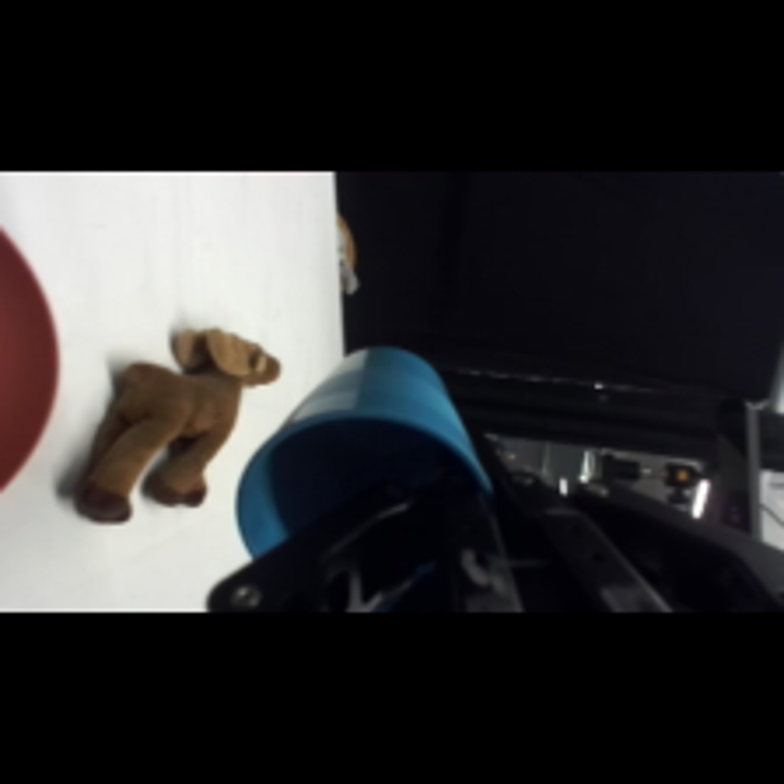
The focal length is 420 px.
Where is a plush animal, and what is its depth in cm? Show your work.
Position in the image: (176, 421)
Opposite edges: (110, 519), (222, 333)
Size in the image = sqrt((222 - 110)^2 + (519 - 333)^2) = 217 px
Real size ≈ 17.9 cm
Depth = focal length * real size / size in the image = 420 * 17.9 / 217 = 34.6 cm
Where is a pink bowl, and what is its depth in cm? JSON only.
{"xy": [19, 390], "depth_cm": 21.9}
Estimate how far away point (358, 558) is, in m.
0.10
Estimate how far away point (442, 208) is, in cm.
105.1
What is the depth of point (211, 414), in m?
0.38
